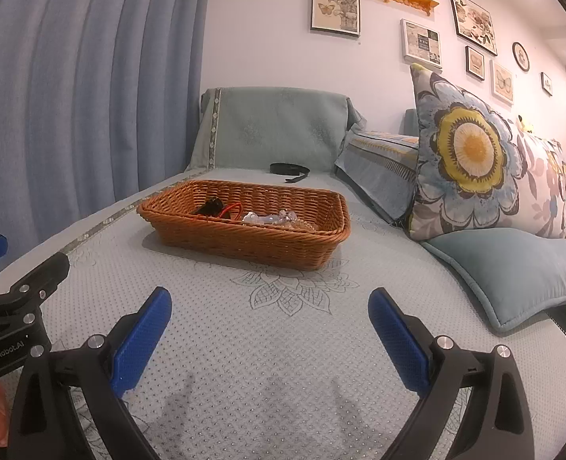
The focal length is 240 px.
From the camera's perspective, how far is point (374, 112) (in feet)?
4.164

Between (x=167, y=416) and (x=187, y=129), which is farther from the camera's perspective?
(x=187, y=129)

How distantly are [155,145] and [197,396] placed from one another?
95.7cm

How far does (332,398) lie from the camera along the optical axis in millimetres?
144

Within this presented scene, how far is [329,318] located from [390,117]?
143.7cm

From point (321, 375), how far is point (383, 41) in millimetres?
1682

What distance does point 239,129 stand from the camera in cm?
115.5

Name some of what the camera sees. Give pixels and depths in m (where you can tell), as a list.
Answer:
- black strap [291, 170]: 1.081 m
- plain blue cushion [511, 272]
- red cord [230, 208]
- flowered pillow [471, 153]: 0.345 m

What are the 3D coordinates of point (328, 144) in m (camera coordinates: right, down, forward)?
(0.231, -0.426, 1.161)

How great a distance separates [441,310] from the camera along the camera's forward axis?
24.9 centimetres

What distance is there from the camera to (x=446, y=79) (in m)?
0.363

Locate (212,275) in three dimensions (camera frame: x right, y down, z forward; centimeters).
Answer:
(-8.3, 5.5, 27.9)

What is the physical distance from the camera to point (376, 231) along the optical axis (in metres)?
0.470

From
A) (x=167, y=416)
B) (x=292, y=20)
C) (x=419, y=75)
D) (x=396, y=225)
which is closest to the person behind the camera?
(x=167, y=416)

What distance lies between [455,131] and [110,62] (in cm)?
92.9

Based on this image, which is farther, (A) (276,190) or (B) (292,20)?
(B) (292,20)

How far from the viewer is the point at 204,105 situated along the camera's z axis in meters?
1.172

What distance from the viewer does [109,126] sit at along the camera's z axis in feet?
2.024
